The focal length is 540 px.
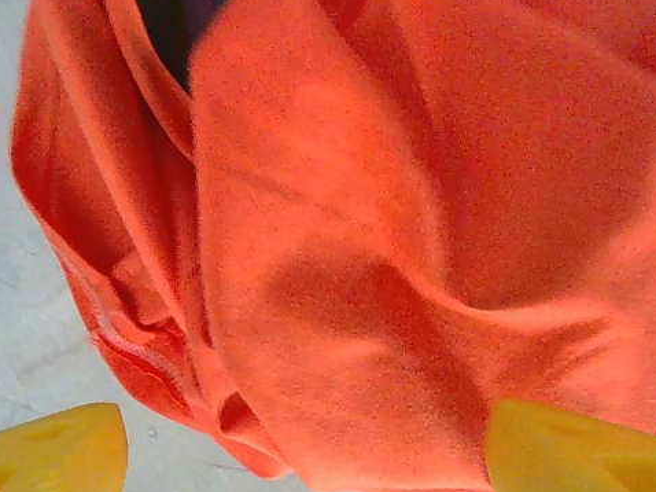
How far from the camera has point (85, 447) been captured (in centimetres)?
7.8

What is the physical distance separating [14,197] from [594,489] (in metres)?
0.273

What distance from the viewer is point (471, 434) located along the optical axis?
118 millimetres

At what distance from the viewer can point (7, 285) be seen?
272 millimetres

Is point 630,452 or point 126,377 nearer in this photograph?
point 630,452

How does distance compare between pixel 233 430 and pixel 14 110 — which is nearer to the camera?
pixel 233 430

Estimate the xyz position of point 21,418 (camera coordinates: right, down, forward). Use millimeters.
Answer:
(-169, 95, 290)

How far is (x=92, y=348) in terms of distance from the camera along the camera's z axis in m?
0.254

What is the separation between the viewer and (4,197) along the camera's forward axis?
0.853ft

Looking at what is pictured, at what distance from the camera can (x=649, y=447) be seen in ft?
0.246

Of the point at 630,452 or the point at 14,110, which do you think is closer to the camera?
the point at 630,452

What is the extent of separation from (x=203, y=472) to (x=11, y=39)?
217mm

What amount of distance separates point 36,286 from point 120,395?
0.230 ft

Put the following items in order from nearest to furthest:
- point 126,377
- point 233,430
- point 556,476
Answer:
point 556,476 → point 233,430 → point 126,377

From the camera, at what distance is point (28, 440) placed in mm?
75

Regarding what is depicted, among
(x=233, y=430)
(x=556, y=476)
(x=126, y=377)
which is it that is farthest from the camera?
(x=126, y=377)

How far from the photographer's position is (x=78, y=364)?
0.261 meters

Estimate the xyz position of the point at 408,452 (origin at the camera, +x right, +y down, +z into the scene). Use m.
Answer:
(0.017, 0.045, 0.121)

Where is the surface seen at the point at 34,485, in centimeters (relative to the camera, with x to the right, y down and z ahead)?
(-3.6, 2.9, 6.4)

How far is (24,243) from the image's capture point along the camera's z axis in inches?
10.26

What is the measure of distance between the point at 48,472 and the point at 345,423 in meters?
0.067

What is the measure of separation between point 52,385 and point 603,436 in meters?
0.270

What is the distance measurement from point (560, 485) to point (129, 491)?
0.248 metres
